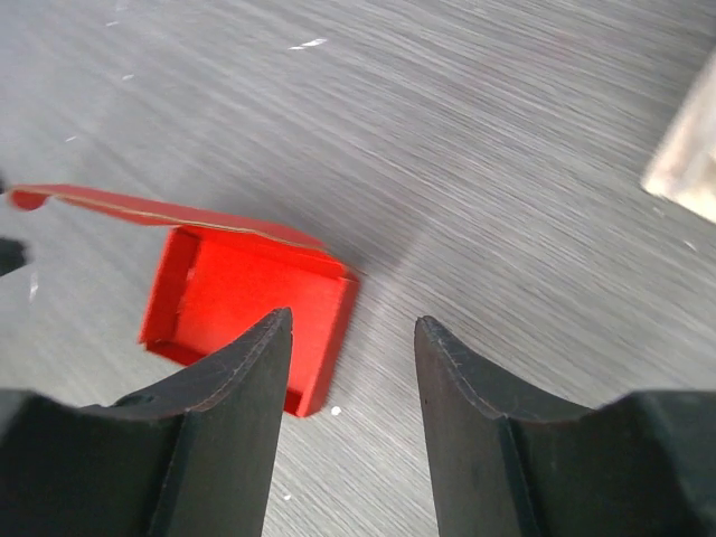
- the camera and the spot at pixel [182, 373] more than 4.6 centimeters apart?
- yes
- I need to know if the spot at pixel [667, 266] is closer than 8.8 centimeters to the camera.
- no
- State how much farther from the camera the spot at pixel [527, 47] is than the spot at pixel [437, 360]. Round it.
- About 14 centimeters further away.
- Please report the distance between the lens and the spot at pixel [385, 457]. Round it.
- That's 25 centimeters.
